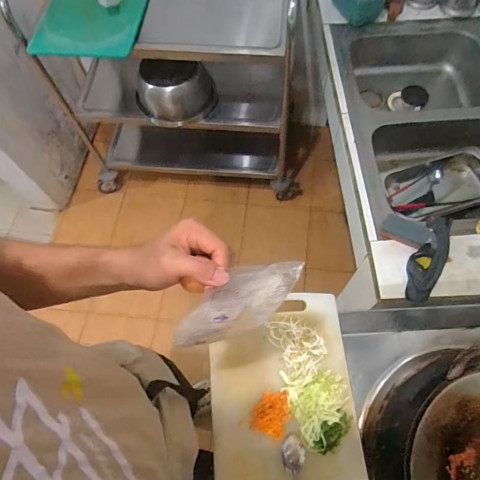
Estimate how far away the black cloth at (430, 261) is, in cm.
79.2
